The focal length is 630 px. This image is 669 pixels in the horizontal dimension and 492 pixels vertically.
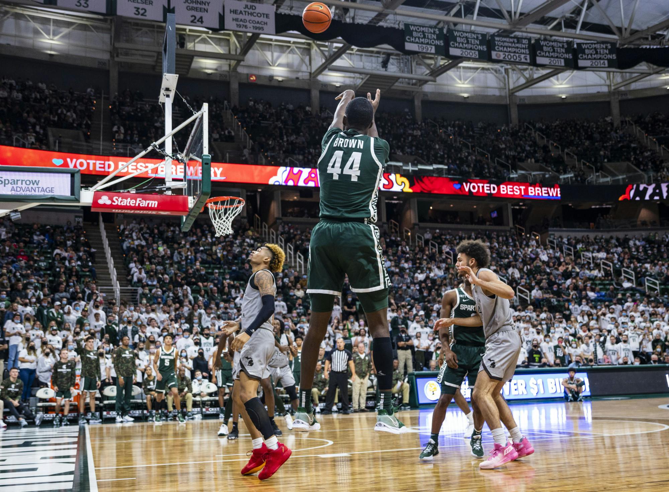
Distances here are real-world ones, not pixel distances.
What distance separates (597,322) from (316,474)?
63.6 feet

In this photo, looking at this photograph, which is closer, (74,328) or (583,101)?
(74,328)

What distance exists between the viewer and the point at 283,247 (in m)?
27.1

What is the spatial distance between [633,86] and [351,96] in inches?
1612

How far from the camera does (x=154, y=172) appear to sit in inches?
766

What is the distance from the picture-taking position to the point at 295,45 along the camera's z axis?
116ft

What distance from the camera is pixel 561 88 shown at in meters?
40.2

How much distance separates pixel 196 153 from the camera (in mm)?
11719

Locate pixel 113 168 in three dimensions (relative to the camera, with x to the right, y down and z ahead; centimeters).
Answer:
(-878, -308, 2498)

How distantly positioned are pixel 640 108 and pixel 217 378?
3594cm

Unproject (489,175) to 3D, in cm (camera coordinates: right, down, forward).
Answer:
(837, -381, 3403)

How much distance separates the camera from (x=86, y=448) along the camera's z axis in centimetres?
795

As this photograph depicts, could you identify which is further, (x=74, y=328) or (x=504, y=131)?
(x=504, y=131)

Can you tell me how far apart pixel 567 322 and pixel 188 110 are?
66.0 feet

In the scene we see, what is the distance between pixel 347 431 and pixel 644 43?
1256 inches

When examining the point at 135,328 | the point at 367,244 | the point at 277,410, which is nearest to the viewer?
the point at 367,244

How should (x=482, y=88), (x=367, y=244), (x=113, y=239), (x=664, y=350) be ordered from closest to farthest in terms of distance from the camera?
(x=367, y=244)
(x=664, y=350)
(x=113, y=239)
(x=482, y=88)

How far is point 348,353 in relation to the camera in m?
15.0

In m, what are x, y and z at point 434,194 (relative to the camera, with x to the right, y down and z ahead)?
(5.23, -2.67, 32.91)

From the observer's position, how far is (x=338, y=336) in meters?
16.3

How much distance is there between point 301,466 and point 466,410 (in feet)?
10.4

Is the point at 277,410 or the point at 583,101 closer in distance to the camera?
the point at 277,410

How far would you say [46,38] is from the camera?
102ft
